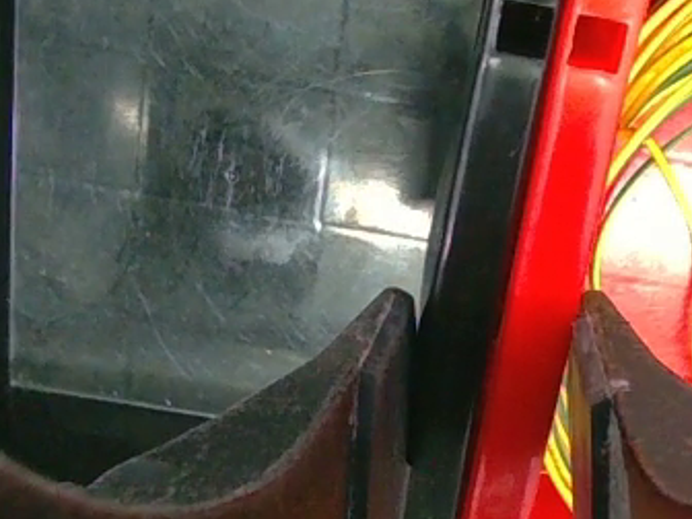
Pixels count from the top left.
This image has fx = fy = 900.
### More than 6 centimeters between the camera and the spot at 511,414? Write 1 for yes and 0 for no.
1

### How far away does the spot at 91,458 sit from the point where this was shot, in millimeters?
223 millimeters

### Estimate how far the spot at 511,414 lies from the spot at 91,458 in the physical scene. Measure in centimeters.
12 centimeters

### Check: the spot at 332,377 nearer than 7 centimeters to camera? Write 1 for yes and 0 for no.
0

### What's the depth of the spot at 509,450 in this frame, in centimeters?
14 centimeters

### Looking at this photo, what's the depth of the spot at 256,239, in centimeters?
22 centimeters

